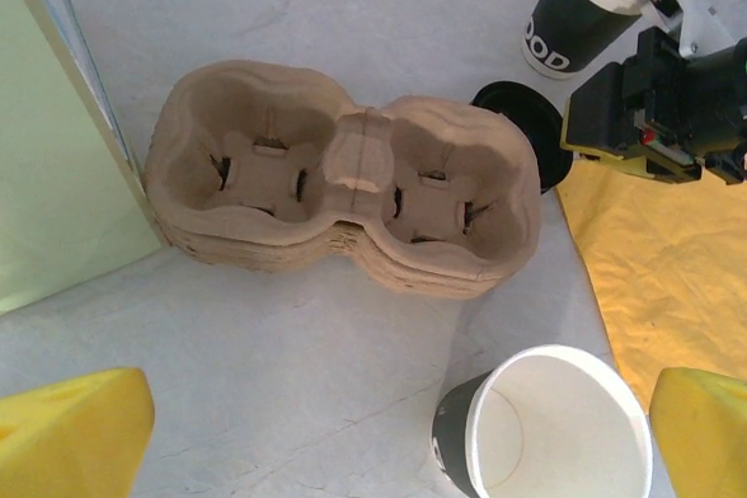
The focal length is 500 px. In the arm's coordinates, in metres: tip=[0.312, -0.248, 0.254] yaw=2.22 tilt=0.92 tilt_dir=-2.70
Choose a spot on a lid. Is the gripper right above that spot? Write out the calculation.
Lid: at (520, 103)
Going straight down, the gripper lands at: (300, 429)
Error right in the picture: about 0.148 m
Error up in the picture: about 0.232 m
Picture right, in the arm's axes = (cos(yaw), sin(yaw)) = (cos(2.22), sin(2.22)) = (-0.605, 0.797)
Picture up, in the arm's axes = (-sin(yaw), cos(yaw)) = (-0.797, -0.605)
Move = error right * picture right + error up * picture up = 0.148 * (-0.605, 0.797) + 0.232 * (-0.797, -0.605) = (-0.274, -0.022) m
Target = tip + move = (0.312, -0.248) + (-0.274, -0.022) = (0.038, -0.270) m
Length of the move = sqrt((-0.274)^2 + (-0.022)^2) = 0.275 m
Lined up (within 0.02 m)? 0.275 >= 0.02, so no
